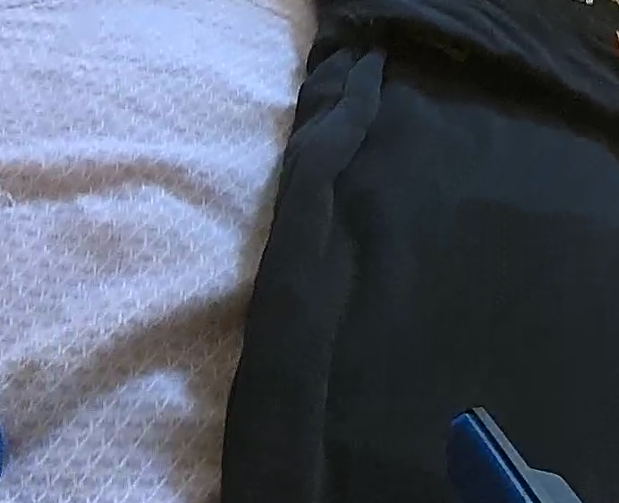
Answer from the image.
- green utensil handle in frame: False
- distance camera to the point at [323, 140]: 16 cm
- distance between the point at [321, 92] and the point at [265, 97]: 2 cm
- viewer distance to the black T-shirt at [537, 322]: 16 cm
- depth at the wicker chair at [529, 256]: Not visible
